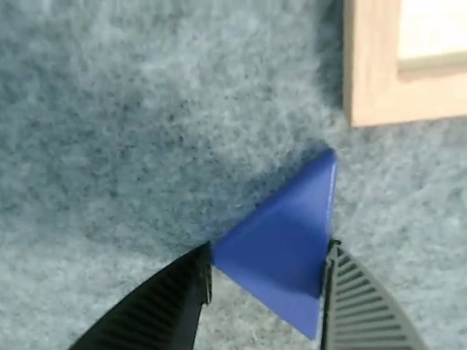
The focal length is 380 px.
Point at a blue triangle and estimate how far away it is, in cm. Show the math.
Position in the image: (274, 252)
Endpoints: (230, 231), (327, 245)
Span in the image = √((327 − 230)² + (245 − 231)²) = 98 px
Real span ≈ 2.9 cm
Depth = focal length × real span ÷ span in the image = 380 × 2.9 ÷ 98 = 11.2 cm
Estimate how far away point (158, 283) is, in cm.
10.4
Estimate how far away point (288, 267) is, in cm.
11.5
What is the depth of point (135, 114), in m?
0.098
